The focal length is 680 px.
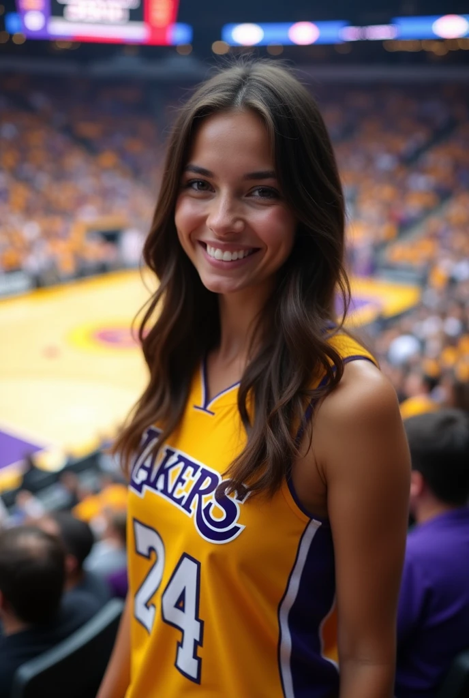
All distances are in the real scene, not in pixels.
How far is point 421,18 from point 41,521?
13274 mm

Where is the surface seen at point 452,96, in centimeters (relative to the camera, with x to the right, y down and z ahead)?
(565, -655, 1759)

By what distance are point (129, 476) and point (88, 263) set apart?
13124mm

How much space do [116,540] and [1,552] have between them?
61.1 inches

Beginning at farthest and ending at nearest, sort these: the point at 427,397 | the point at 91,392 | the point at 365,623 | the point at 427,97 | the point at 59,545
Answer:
the point at 427,97 > the point at 91,392 > the point at 427,397 > the point at 59,545 > the point at 365,623

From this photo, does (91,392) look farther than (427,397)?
Yes

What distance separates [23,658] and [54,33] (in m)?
14.1

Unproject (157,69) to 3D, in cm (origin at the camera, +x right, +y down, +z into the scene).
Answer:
(-224, -809, 1967)

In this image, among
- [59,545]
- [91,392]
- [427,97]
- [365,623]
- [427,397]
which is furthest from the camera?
[427,97]

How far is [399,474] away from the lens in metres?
0.99

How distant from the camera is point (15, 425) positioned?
24.5 ft

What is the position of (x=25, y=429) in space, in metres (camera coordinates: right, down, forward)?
(-2.26, 0.87, 7.35)

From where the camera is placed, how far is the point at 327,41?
15250mm

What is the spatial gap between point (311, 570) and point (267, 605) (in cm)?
9

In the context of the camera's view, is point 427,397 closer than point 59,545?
No

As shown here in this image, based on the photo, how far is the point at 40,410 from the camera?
7.89 m

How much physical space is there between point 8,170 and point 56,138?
2.53 m

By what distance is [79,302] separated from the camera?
1244cm

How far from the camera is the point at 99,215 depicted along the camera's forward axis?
16578mm

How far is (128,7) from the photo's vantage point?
14336mm

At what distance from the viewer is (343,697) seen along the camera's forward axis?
108cm

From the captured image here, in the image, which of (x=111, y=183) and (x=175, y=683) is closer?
(x=175, y=683)

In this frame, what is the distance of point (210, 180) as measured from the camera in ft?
3.68
